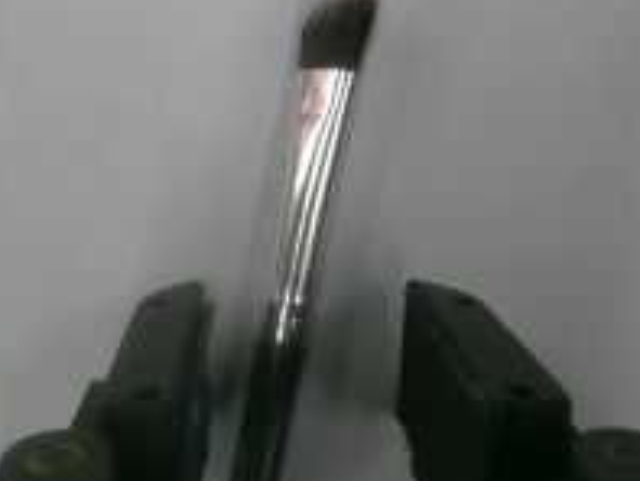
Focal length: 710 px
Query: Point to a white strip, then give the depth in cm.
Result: I can't find the white strip in this picture.
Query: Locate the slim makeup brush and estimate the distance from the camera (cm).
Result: (290, 297), 10.9 cm
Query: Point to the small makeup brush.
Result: (300, 232)
